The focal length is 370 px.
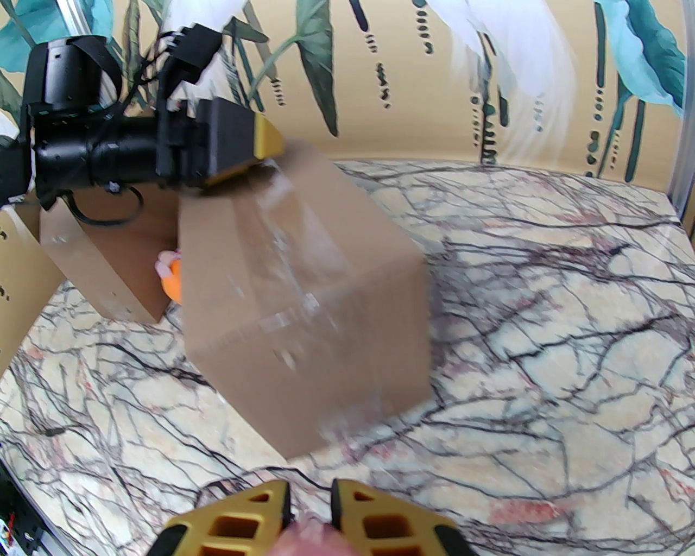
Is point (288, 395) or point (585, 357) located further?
point (585, 357)

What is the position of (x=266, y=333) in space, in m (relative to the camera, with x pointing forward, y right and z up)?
(0.178, -0.022, -0.025)

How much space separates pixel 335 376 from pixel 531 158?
0.517 meters

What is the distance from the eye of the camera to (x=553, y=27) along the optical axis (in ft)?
1.039

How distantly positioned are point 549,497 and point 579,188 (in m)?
0.442

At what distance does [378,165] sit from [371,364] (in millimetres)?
436

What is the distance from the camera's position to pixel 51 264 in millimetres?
640

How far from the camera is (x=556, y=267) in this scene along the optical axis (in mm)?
350

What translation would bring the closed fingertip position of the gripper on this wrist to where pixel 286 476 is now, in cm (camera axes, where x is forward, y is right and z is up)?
(19.2, -2.5, -12.0)

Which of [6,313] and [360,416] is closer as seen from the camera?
[360,416]

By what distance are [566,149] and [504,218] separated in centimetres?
21.5

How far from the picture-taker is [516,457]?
23.7cm

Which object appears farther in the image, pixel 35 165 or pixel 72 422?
pixel 72 422

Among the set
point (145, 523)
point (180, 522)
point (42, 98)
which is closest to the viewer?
point (180, 522)

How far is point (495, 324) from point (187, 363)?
33.7 centimetres

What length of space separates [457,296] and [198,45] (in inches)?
13.67

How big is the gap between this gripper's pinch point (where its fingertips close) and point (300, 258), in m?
0.127

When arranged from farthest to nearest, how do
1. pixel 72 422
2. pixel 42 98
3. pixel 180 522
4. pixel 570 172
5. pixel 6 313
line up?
pixel 6 313 → pixel 570 172 → pixel 72 422 → pixel 42 98 → pixel 180 522

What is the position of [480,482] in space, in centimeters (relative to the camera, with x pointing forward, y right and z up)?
(23.4, 13.5, -16.1)

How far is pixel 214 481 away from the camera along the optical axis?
0.954ft

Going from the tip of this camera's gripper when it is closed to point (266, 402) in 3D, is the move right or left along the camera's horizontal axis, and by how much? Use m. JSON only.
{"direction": "left", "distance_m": 0.031}

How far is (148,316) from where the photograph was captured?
43.8 centimetres

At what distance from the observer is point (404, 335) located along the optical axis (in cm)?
21.6

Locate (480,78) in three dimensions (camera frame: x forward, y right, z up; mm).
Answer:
(437, 253, 306)

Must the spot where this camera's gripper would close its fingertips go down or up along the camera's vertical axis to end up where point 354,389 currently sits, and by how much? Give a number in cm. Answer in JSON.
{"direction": "down", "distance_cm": 2.4}

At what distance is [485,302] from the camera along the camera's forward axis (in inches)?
13.77

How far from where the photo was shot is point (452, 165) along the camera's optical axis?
529mm
